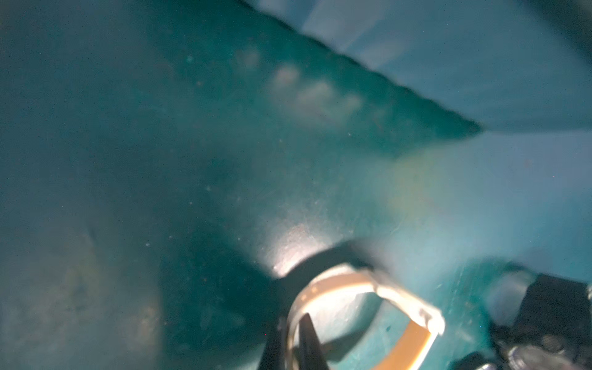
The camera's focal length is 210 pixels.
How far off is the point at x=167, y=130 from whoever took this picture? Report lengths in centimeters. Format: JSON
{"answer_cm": 7.3}
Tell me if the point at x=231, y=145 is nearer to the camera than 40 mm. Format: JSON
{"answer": false}
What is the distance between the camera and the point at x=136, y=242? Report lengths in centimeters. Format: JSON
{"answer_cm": 7.5}
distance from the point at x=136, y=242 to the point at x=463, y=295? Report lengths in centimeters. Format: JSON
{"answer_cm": 18.9}
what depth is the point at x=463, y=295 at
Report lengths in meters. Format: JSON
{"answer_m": 0.139}
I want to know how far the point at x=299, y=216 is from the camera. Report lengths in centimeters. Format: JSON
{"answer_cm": 9.3}
